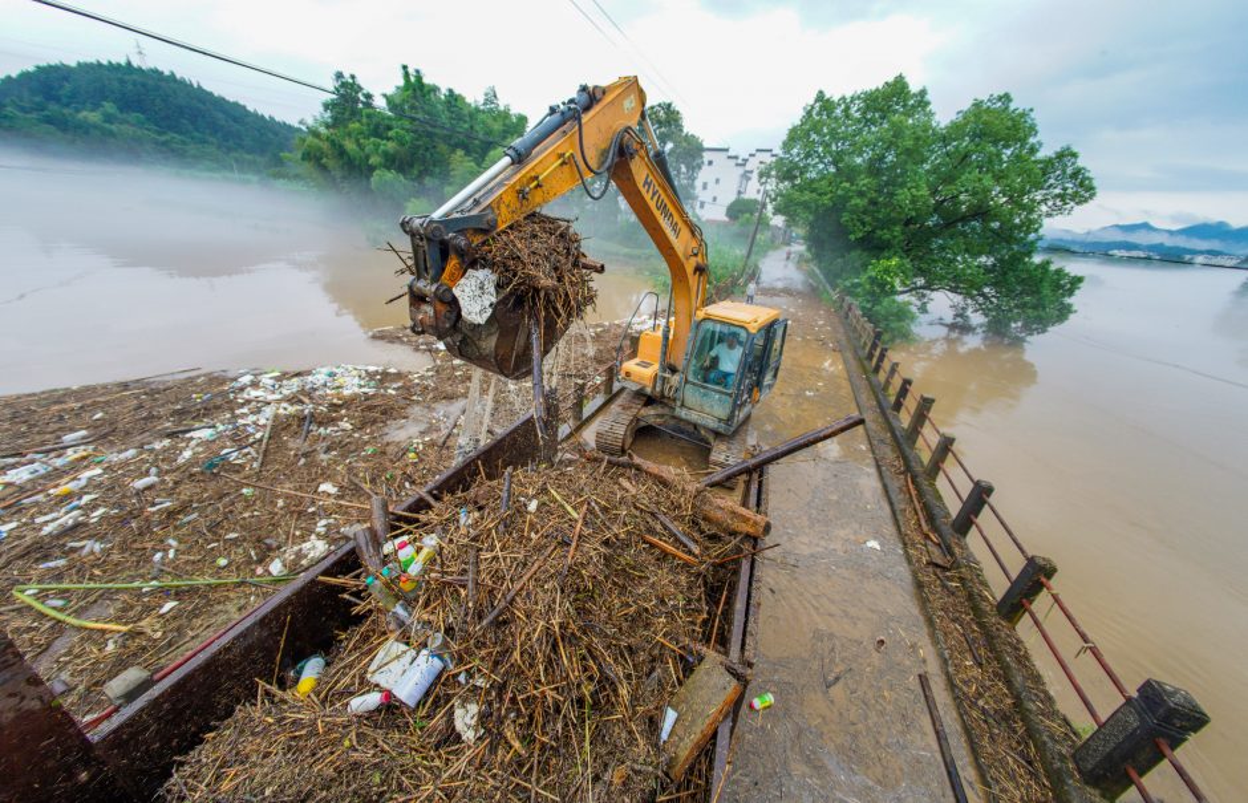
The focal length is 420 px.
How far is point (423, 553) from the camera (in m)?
2.310
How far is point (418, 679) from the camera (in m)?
1.861
